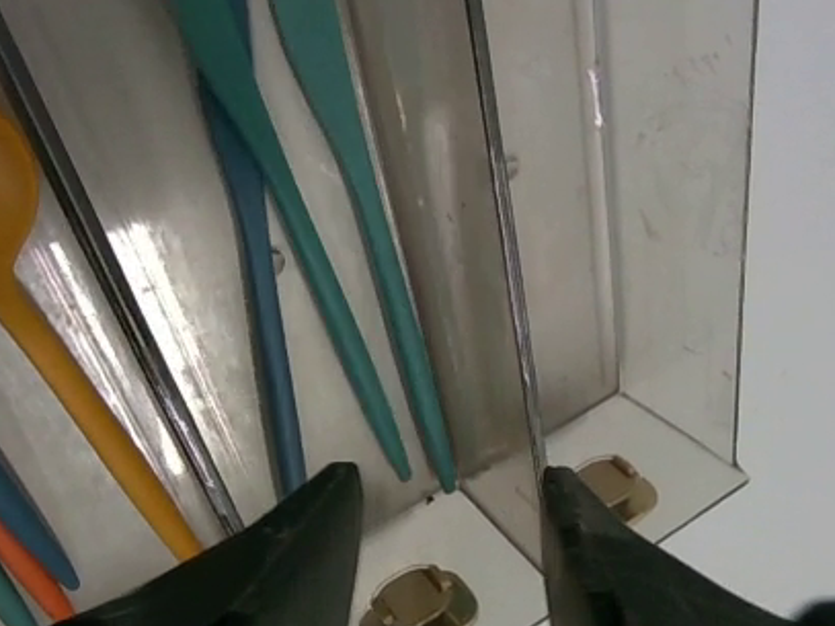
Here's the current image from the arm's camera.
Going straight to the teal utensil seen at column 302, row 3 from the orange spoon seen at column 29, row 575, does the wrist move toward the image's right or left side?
right

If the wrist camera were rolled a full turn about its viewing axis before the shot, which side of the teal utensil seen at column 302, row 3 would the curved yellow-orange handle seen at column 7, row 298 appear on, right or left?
left

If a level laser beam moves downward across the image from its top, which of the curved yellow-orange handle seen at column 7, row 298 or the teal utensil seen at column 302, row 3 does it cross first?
the teal utensil

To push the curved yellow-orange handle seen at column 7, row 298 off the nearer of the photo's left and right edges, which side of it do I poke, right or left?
right

